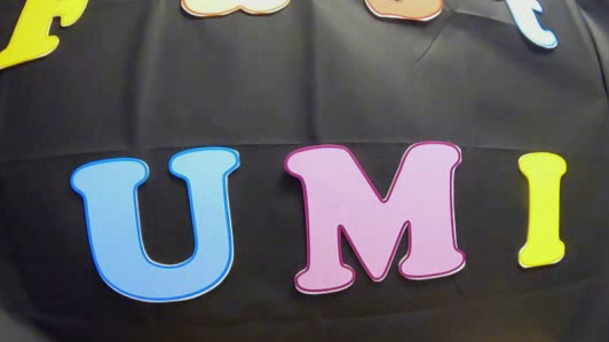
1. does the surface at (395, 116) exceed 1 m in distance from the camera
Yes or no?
No
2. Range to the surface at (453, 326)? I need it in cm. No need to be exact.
I'd estimate 67 cm.
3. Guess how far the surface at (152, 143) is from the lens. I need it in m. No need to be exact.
About 0.67 m from the camera.
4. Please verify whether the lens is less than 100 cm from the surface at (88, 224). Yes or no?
Yes
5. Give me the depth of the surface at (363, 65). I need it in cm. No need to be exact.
About 72 cm from the camera.
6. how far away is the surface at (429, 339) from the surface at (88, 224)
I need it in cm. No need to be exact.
It comes to 76 cm.
